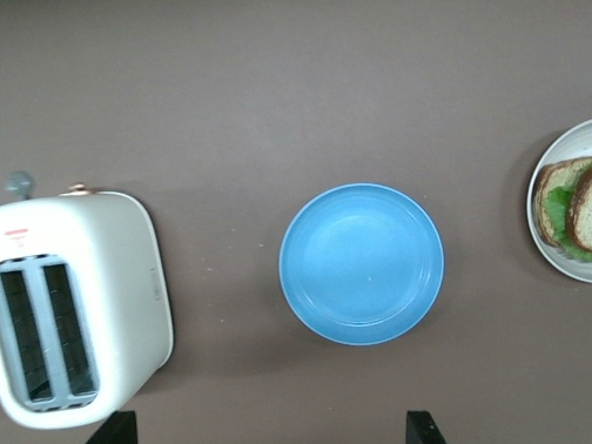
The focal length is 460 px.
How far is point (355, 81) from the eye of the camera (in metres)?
0.556

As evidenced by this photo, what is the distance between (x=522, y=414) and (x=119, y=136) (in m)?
0.629

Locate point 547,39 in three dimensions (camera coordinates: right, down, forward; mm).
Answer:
(300, -217, 547)

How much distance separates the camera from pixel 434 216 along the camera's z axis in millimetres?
566

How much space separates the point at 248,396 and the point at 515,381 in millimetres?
351

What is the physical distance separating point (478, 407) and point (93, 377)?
47.1cm

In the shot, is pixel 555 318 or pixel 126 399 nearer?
pixel 126 399

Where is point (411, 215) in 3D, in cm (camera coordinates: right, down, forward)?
(14.0, -0.7, 55.0)

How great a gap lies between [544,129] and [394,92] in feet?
0.623

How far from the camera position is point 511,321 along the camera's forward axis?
22.55 inches

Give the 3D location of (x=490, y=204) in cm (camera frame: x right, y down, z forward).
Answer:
(24.2, -2.1, 56.4)

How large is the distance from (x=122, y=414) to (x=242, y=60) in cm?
48.6

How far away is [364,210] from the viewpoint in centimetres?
55.8

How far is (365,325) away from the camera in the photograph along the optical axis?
56.7cm

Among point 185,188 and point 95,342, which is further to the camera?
point 185,188

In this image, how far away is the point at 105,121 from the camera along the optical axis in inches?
22.35

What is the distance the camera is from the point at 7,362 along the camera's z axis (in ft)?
1.407

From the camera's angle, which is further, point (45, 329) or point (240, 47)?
point (240, 47)

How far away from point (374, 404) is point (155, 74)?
19.71 inches

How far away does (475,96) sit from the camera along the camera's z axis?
554 millimetres

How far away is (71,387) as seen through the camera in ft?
1.425
